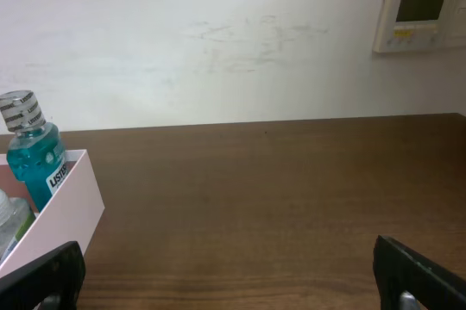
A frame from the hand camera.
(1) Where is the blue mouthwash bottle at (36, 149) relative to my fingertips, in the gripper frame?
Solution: 6.9 in to the left; 1.4 in down; 6.8 in forward.
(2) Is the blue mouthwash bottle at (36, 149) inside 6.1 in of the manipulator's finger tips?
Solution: No.
